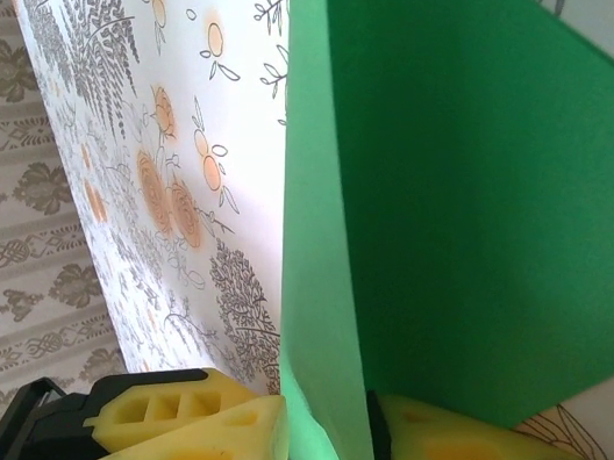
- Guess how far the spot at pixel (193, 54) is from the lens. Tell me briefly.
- That's 13.0 centimeters.
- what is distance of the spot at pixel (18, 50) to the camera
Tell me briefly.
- 54.0 centimeters or so.
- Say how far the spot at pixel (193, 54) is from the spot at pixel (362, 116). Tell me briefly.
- Best guess: 8.0 centimeters.
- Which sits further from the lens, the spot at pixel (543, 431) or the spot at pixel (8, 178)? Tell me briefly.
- The more distant is the spot at pixel (8, 178).
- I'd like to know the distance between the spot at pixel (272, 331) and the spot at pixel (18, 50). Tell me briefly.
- About 56.7 centimeters apart.
